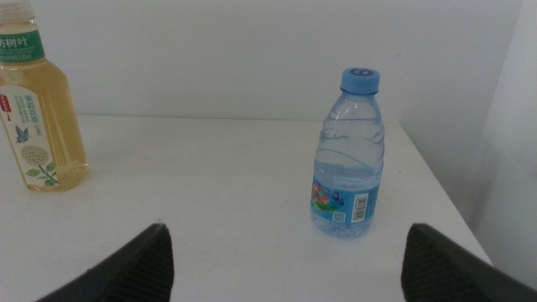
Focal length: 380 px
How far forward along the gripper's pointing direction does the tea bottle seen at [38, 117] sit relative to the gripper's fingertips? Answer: Approx. 11.1 in.
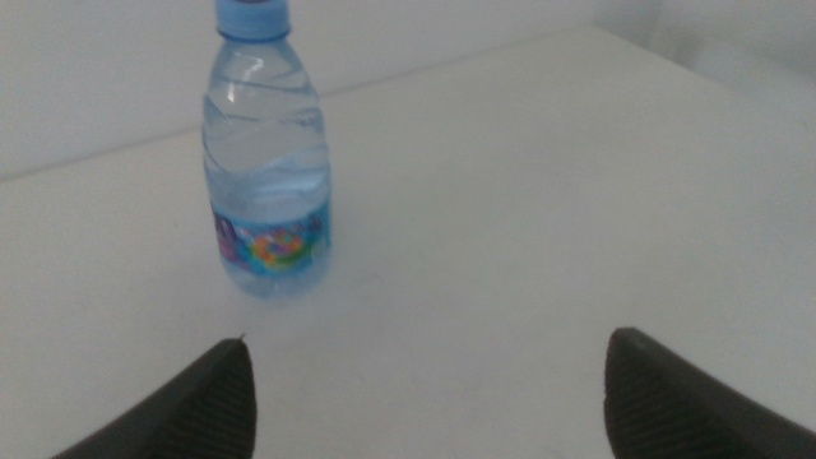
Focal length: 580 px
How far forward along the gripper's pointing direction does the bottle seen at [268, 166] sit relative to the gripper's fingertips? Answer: Approx. 6.7 in.
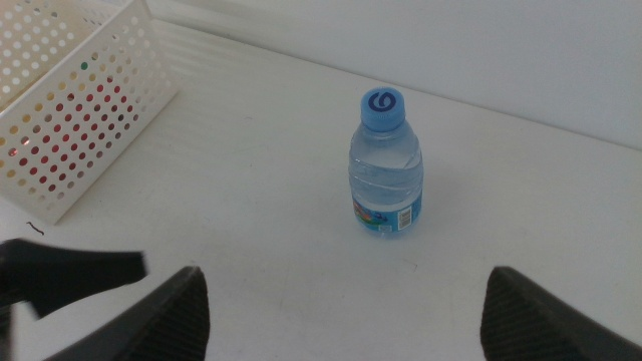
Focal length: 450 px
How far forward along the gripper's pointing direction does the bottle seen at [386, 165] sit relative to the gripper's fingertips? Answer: Approx. 9.1 in.
